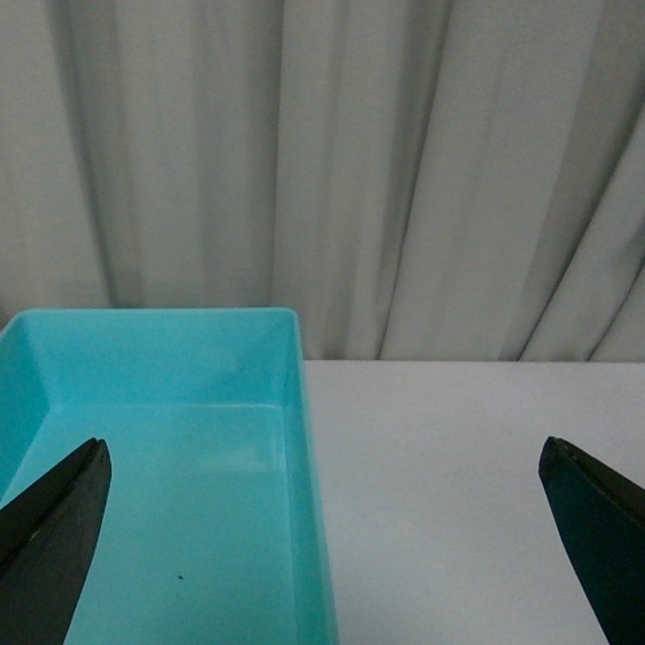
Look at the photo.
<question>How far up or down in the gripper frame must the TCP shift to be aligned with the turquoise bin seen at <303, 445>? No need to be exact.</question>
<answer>17 cm down.</answer>
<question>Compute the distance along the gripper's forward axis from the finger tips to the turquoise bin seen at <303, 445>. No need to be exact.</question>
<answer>About 18 cm.</answer>
